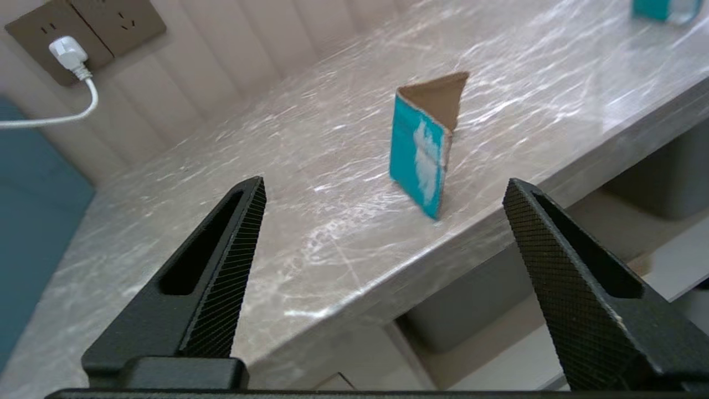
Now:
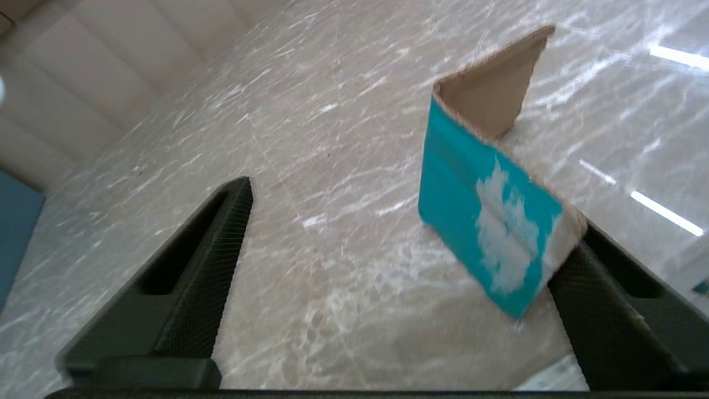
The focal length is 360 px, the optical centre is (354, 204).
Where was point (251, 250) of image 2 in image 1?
[276, 206]
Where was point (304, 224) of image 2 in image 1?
[315, 189]
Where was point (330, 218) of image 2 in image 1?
[333, 185]
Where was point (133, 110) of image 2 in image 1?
[184, 127]
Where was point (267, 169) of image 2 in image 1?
[291, 162]
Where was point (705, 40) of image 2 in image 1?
[560, 92]
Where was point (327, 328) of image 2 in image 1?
[325, 238]
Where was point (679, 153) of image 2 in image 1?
[533, 142]
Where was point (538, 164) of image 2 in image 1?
[463, 151]
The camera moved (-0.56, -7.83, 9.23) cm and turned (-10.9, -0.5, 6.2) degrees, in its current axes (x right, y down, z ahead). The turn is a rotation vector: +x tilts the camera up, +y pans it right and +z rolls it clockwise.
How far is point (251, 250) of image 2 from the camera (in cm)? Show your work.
Match in image 1: (276, 206)
Lens distortion: small
Without the rotation = (276, 206) rotated by (10.9, 0.5, -6.2) degrees = (275, 145)
Shift in y = 145 − 250 = -105 px
Pixels from centre = 145 − 204 = -59 px
Depth = (focal length × move down − pixels from centre × move ahead) ÷ shift = (360 × (-7.83) − (-59) × 9.23) ÷ (-105) = (-2818.8 − (-544.57)) ÷ (-105) = -2274.23 ÷ (-105) = 21.7 cm
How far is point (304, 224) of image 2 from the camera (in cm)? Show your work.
Match in image 1: (315, 189)
Lens distortion: small
Without the rotation = (315, 189) rotated by (10.9, 0.5, -6.2) degrees = (312, 123)
Shift in y = 123 − 224 = -101 px
Pixels from centre = 123 − 204 = -81 px
Depth = (focal length × move down − pixels from centre × move ahead) ÷ shift = (360 × (-7.83) − (-81) × 9.23) ÷ (-101) = (-2818.8 − (-747.63)) ÷ (-101) = -2071.17 ÷ (-101) = 20.5 cm
